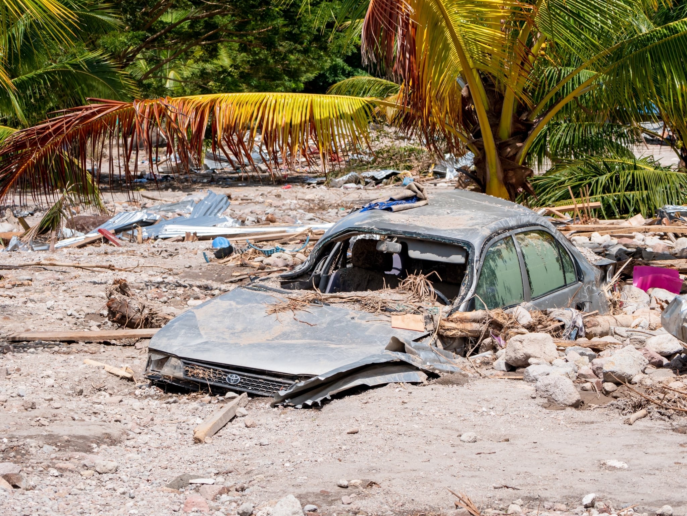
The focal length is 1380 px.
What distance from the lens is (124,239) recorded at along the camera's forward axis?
2736 centimetres

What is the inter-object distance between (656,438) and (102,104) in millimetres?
6674

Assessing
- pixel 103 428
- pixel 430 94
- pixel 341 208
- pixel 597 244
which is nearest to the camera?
pixel 103 428

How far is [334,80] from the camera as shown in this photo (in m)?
62.1

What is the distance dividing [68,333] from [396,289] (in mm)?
3775

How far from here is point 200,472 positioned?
7.98 metres

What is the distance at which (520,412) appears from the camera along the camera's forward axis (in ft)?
30.0

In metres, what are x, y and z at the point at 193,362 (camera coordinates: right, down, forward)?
(-1.09, 0.76, 10.03)

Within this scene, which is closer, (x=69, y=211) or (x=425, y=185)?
(x=69, y=211)

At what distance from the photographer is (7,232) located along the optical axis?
28812 mm

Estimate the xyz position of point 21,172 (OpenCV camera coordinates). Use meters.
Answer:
(-3.06, -0.81, 13.11)

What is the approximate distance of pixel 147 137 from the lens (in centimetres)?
1223

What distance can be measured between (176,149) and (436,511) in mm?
8595

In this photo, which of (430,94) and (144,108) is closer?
(144,108)

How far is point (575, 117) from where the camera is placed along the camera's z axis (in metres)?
22.1

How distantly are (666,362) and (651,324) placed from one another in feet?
8.22

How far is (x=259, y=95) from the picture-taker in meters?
14.6

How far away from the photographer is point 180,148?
12742mm

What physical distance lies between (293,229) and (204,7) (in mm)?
18662

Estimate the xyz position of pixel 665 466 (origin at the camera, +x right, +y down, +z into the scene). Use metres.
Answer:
(1.68, 1.08, 7.19)

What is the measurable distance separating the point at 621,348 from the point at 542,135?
1539 centimetres

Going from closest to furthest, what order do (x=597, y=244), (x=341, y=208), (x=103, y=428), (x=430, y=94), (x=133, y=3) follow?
1. (x=103, y=428)
2. (x=430, y=94)
3. (x=597, y=244)
4. (x=341, y=208)
5. (x=133, y=3)

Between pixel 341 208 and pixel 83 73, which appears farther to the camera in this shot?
pixel 341 208
